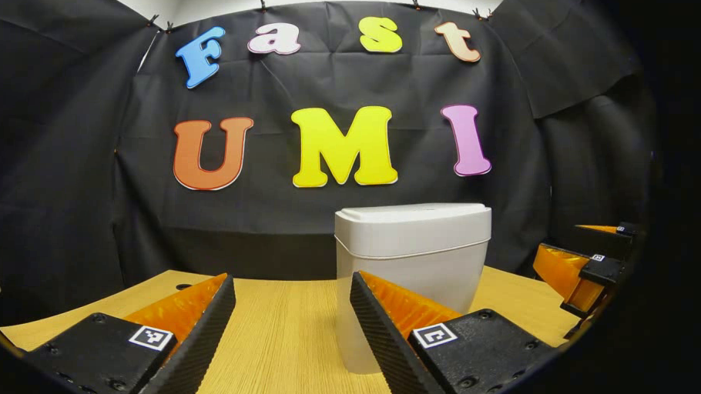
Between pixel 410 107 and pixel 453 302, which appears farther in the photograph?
pixel 410 107

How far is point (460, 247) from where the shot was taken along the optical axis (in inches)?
10.46

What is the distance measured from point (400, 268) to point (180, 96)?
0.948m

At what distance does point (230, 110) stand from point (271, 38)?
392 mm

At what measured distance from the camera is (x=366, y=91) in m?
0.804

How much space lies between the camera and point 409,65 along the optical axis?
82.6 cm

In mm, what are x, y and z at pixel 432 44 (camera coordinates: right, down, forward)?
(404, -718, 833)

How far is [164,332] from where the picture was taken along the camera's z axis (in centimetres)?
6.0

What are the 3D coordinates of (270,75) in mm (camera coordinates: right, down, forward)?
(-268, -498, 746)

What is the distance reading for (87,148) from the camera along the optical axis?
42.9cm

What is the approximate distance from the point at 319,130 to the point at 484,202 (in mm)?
672

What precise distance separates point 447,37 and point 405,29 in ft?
0.669

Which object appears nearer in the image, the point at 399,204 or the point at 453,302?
the point at 453,302

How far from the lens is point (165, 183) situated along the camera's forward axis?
0.661m

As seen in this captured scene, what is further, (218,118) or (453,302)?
(218,118)

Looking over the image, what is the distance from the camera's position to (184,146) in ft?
2.247

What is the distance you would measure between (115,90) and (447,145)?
1259 millimetres

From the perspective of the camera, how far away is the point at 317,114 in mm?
769

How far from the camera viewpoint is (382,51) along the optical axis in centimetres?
81.8

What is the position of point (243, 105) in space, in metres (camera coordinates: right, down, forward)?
(-0.357, -0.360, 0.732)

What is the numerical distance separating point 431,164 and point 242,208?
2.126 ft
